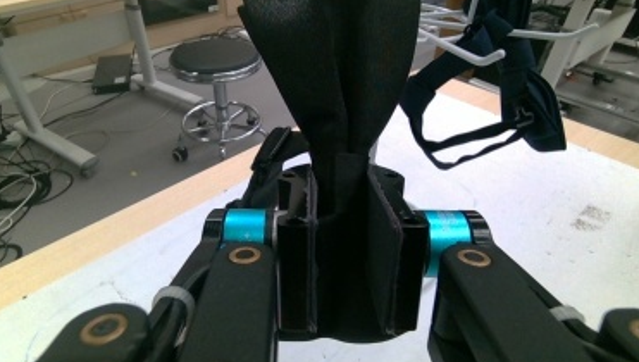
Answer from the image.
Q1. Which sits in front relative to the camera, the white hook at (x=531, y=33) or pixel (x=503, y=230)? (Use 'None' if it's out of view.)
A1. white hook at (x=531, y=33)

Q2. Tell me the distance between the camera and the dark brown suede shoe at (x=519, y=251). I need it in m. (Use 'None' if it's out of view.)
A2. None

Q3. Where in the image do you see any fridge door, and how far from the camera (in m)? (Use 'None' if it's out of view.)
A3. None

